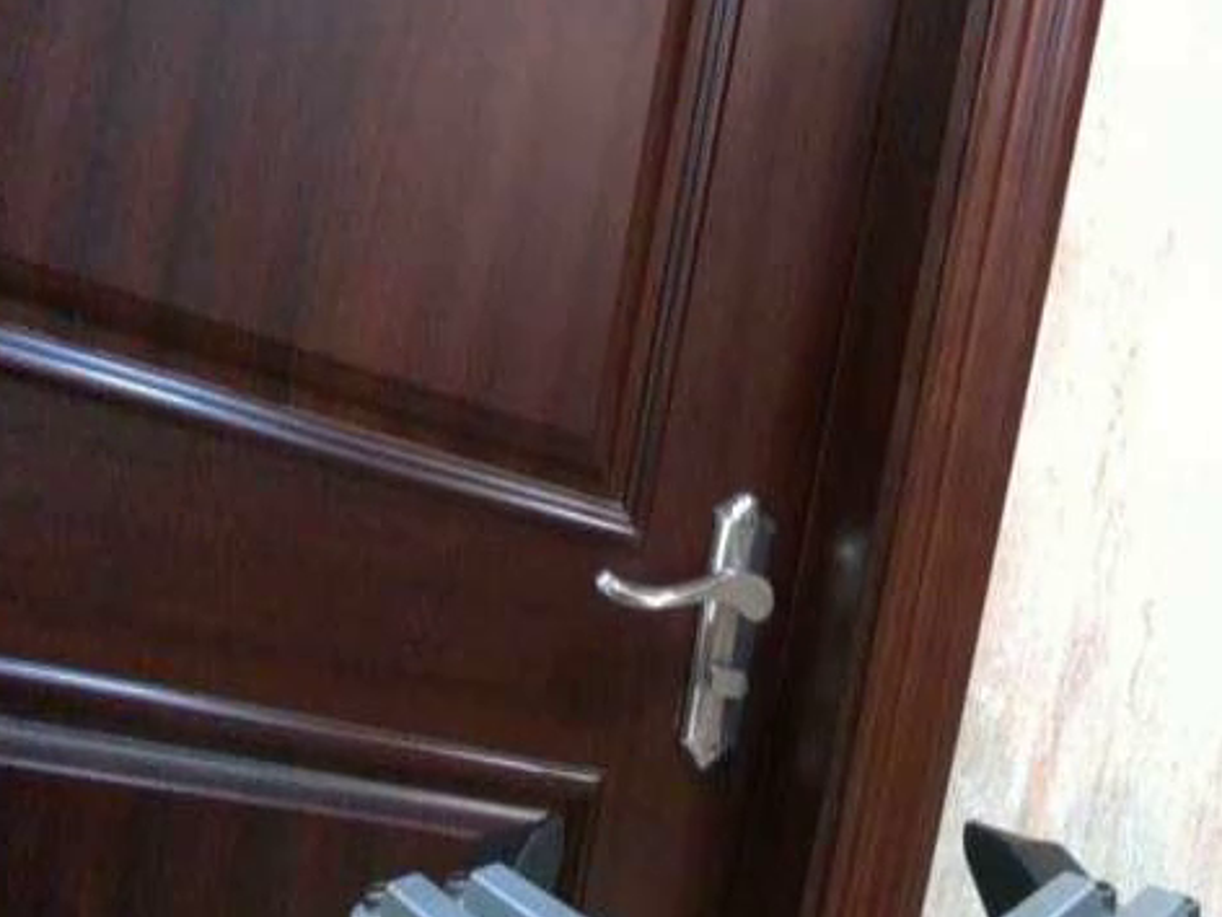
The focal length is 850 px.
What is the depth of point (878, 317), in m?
0.567
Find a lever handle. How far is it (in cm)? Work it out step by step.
Position in the image: (744, 591)
Endpoints: (596, 581), (771, 598)
Size in the image = sqrt((771 - 596)^2 + (598 - 581)^2) = 176 px
Physical size ≈ 11.7 cm
Depth = focal length * physical size / size in the image = 850 * 11.7 / 176 = 56.5 cm
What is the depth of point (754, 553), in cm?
59.2
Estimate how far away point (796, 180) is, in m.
0.584
